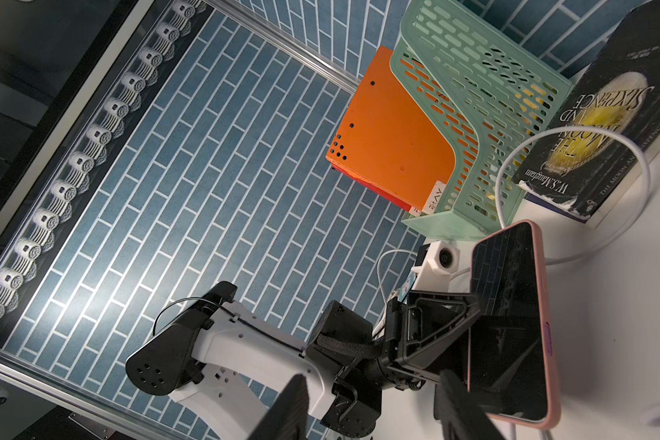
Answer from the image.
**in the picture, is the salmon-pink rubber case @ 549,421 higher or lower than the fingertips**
Lower

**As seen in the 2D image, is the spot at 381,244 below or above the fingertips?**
Above

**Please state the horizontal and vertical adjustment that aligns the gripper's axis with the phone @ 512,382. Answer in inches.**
Right: 3.9 in, then down: 3.1 in

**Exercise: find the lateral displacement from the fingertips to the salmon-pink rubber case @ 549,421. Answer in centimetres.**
Right: 10.7 cm

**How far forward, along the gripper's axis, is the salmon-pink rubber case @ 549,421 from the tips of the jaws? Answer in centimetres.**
3.1 cm

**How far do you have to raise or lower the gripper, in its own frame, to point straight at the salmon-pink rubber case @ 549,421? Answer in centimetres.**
Down: 7.4 cm

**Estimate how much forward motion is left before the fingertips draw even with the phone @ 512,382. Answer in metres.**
0.057 m

